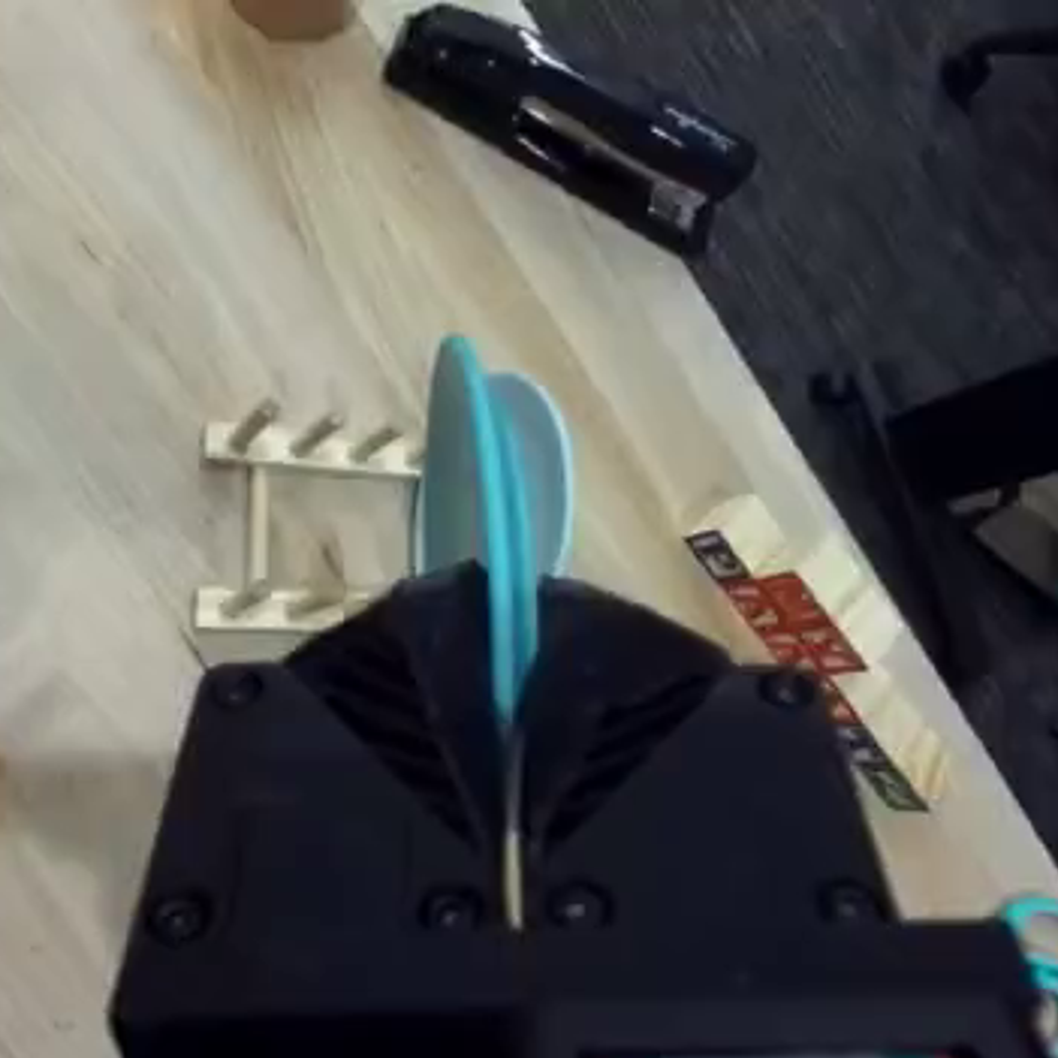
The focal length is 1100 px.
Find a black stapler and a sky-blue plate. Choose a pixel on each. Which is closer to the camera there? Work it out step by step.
Black stapler: at (562, 122), depth: about 51.9 cm
Sky-blue plate: at (495, 495), depth: about 18.9 cm
Depths: 18.9 < 51.9
Answer: sky-blue plate
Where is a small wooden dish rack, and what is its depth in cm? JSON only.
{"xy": [290, 541], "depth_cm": 46.3}
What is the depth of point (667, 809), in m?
0.146
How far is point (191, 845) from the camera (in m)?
0.138
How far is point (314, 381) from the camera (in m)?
0.481
